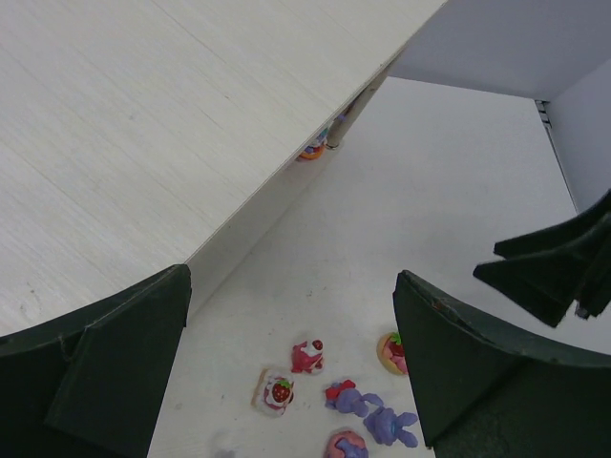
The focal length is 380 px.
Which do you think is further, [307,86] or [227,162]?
[307,86]

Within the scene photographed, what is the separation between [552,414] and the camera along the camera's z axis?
0.183ft

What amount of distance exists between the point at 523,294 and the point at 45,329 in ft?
1.174

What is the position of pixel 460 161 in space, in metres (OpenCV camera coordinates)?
(0.312, -0.142, 0.743)

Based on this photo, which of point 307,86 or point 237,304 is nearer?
point 307,86

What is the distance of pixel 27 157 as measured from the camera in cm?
16.1

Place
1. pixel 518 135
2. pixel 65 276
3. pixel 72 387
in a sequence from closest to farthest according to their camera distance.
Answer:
1. pixel 72 387
2. pixel 65 276
3. pixel 518 135

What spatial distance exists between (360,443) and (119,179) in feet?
1.483

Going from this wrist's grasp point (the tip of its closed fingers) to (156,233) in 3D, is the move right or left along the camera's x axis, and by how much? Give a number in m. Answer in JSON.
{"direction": "left", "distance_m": 0.061}

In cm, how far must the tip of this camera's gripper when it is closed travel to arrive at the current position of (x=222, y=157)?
7.8

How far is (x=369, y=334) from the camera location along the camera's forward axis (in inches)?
21.89

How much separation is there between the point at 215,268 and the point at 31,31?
310 mm

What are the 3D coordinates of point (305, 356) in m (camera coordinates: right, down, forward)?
(0.002, 0.152, 0.464)

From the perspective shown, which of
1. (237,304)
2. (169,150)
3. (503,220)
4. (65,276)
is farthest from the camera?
(503,220)

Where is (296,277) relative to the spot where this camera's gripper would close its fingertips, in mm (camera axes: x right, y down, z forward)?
(-5, 47, 403)

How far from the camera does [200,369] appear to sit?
18.53 inches

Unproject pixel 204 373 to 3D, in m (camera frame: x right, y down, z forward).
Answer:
(-0.124, 0.176, 0.470)

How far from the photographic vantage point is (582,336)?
0.683m

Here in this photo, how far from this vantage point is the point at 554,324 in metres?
0.319

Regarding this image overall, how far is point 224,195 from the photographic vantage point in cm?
18.4

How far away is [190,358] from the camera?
0.471 metres

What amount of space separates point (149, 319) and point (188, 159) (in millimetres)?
96

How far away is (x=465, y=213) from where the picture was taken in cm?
69.9

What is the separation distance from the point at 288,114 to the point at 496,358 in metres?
0.175

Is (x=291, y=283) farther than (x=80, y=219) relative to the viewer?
Yes

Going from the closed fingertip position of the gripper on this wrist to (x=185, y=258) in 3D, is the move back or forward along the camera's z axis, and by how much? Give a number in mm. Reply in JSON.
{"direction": "forward", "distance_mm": 19}

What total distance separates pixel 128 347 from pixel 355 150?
613 millimetres
